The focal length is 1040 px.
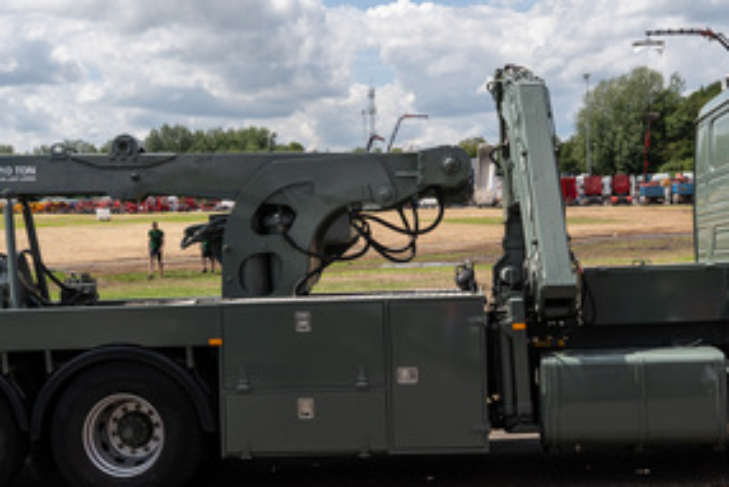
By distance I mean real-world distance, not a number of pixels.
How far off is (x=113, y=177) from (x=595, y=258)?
2132cm

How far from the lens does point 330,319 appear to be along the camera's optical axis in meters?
7.10

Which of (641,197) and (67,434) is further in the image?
(641,197)

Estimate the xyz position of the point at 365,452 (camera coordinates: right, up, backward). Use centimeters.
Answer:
(1, -144, -712)

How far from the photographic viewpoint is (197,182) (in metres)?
7.97

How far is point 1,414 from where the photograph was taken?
284 inches

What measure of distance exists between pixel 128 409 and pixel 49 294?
162 cm

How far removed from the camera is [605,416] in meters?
6.99

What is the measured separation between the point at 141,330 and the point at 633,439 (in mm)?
3439

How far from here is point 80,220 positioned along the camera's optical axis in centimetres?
7441

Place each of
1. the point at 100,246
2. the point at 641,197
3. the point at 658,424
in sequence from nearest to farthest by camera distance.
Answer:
the point at 658,424 < the point at 100,246 < the point at 641,197

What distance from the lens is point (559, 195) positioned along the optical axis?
745 centimetres

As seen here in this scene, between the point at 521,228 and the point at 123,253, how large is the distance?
33.7 m

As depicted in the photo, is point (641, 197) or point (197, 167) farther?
point (641, 197)

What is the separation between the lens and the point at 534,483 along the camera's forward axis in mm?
7362

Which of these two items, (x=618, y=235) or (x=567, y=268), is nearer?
(x=567, y=268)

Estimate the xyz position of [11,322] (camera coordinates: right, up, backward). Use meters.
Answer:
(-2.43, -0.54, -7.18)

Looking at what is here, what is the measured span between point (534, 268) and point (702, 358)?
131cm

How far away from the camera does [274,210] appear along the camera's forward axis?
26.2 ft

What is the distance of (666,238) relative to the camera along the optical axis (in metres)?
35.0

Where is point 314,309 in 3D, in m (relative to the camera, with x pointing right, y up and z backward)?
(-0.34, -0.45, -7.11)

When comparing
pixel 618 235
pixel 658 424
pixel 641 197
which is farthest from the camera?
pixel 641 197

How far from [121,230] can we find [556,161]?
50.4m
